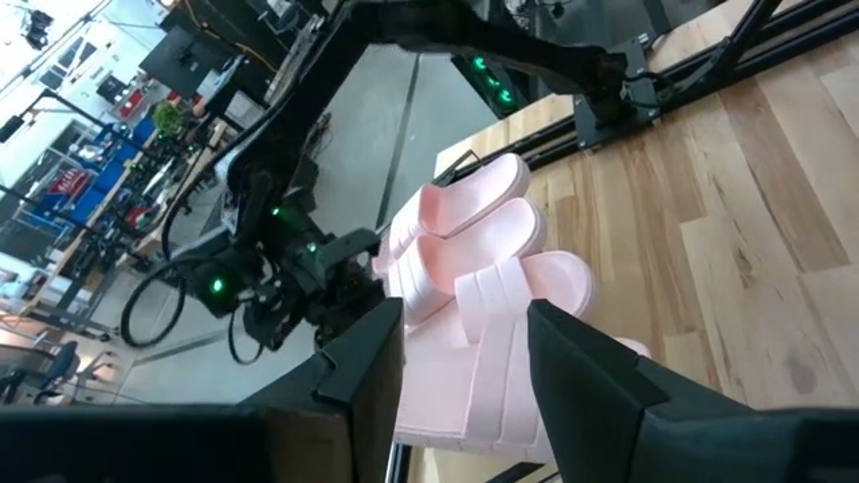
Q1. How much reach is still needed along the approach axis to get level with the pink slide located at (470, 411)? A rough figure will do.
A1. 17 cm or so.

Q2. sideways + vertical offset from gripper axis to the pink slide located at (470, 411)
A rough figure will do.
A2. You'd move 2 cm right and 18 cm down.

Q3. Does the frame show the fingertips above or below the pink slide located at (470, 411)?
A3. The fingertips appear above the pink slide located at (470, 411) in the frame.

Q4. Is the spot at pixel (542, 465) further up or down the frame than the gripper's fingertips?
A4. The spot at pixel (542, 465) is further down in the frame.

